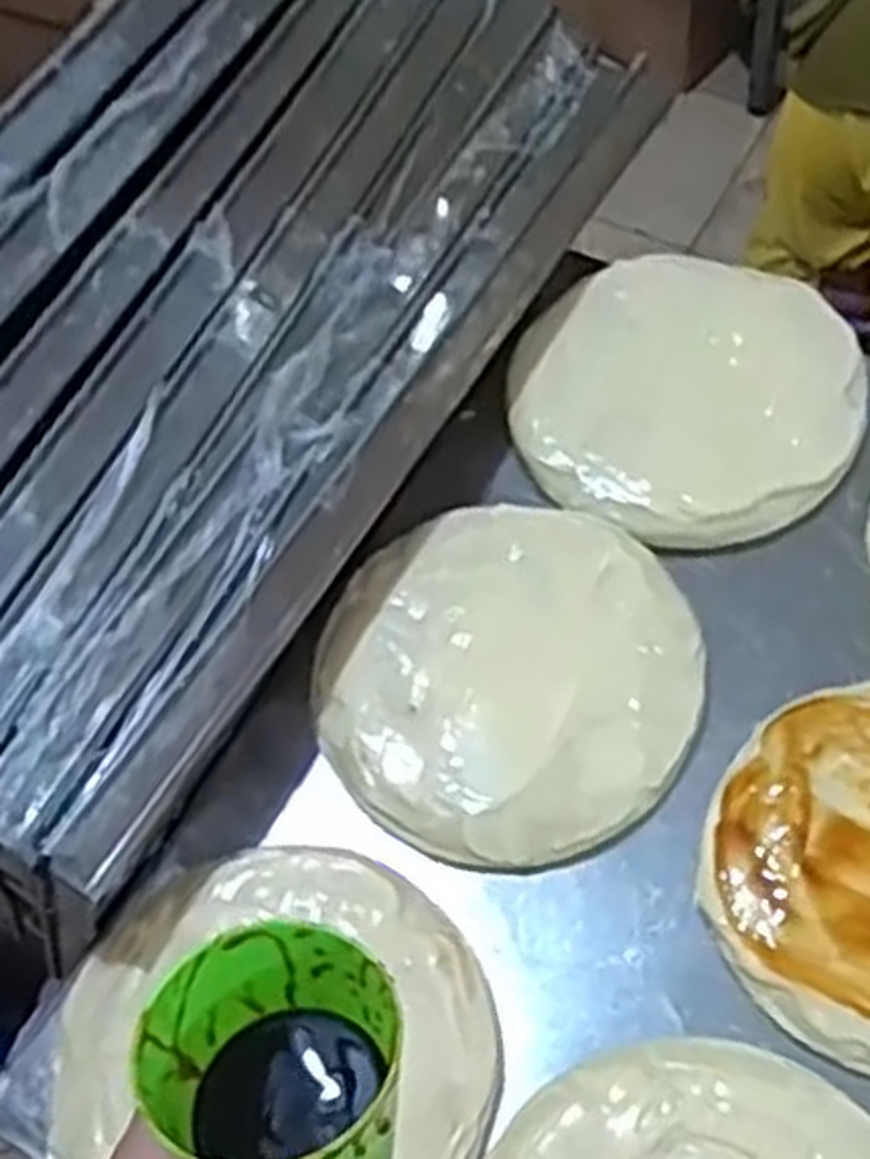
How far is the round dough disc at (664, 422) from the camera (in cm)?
74.9
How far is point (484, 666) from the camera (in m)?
0.671
